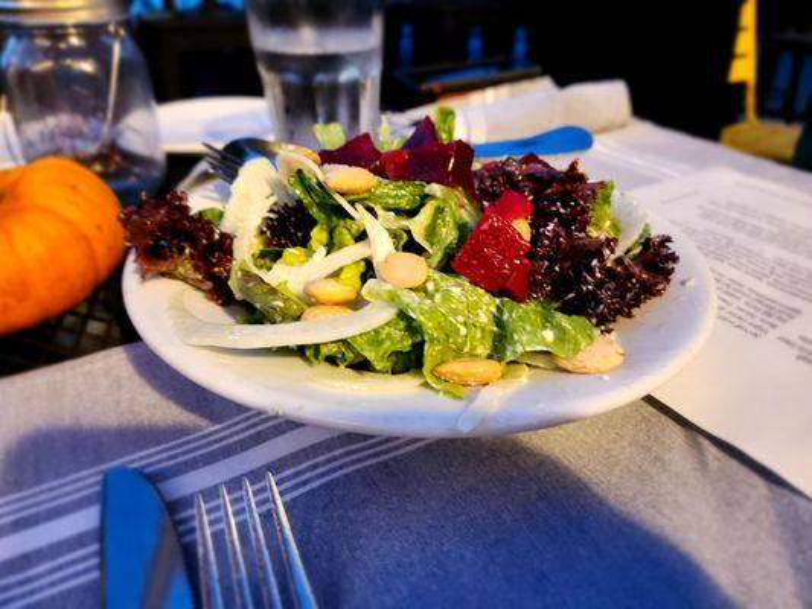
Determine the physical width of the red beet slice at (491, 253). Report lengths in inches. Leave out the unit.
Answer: 1.0
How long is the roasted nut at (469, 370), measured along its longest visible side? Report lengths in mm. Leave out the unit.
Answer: 22
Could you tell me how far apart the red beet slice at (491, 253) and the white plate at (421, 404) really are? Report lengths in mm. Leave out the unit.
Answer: 70
